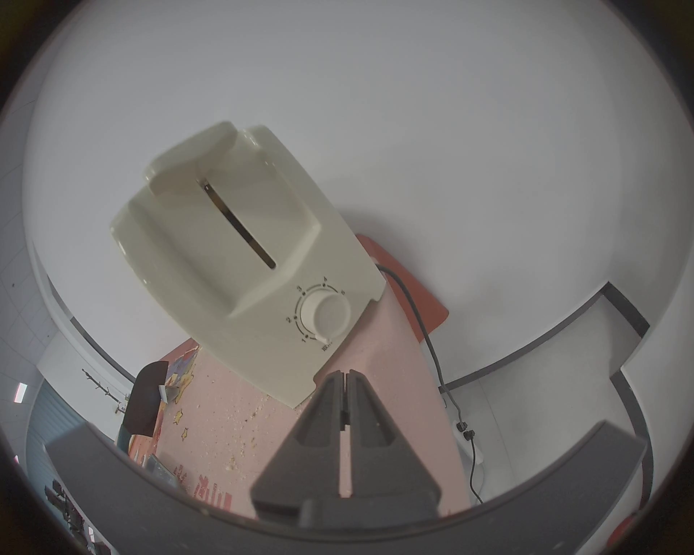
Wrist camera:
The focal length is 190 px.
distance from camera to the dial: 11 cm
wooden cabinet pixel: no wooden cabinet visible
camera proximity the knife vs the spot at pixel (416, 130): knife not visible
